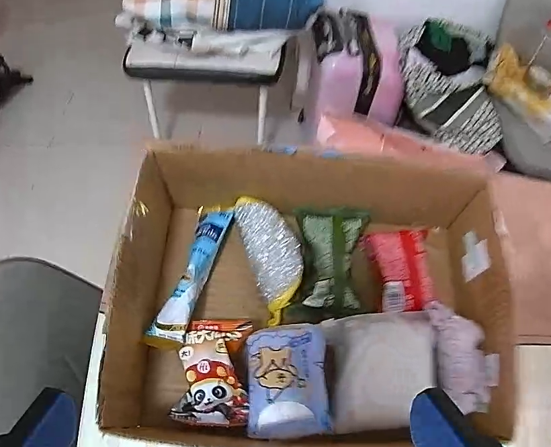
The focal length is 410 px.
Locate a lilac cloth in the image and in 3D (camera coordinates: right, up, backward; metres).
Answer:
(463, 354), at (0.171, -0.112, -0.329)

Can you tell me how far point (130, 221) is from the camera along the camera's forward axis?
1.079 ft

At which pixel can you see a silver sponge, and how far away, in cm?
(269,251), 39.0 cm

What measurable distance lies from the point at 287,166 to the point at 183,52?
0.765 m

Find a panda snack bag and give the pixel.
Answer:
(208, 385)

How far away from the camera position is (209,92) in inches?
60.11

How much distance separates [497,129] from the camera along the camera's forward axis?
3.257ft

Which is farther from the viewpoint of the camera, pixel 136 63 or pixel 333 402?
pixel 136 63

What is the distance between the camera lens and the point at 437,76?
98.9cm

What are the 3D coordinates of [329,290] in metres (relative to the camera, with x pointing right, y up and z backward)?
(0.051, -0.062, -0.376)

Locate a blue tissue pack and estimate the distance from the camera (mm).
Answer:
(287, 382), 325 mm

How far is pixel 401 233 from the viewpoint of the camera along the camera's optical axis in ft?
1.352

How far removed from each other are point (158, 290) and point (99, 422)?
0.546 ft

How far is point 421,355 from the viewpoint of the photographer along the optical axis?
13.03 inches

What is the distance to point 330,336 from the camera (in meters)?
0.362

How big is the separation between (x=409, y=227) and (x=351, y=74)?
0.627m

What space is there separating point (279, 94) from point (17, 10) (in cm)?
181.8

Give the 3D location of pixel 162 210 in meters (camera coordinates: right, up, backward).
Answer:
(-0.114, 0.014, -0.407)

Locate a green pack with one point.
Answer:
[332, 256]

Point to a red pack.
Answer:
[399, 267]

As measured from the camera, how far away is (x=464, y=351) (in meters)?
0.329

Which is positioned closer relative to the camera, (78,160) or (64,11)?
(78,160)

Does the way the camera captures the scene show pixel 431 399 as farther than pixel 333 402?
No
